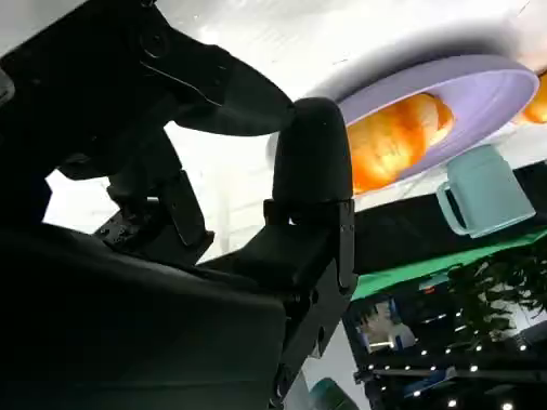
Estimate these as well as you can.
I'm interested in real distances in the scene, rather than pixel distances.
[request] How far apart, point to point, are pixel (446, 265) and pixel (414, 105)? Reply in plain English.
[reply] My estimate is 884 mm.
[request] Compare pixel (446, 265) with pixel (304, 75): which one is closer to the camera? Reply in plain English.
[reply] I'd say pixel (304, 75).
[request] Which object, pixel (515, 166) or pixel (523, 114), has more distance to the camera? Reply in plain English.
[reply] Pixel (515, 166) sits farther back.
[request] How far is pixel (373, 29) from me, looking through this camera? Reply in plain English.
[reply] Its depth is about 211 mm.
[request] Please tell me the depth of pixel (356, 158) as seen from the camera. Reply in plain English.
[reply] That's 271 mm.
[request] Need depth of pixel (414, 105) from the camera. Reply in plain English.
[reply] Looks like 268 mm.
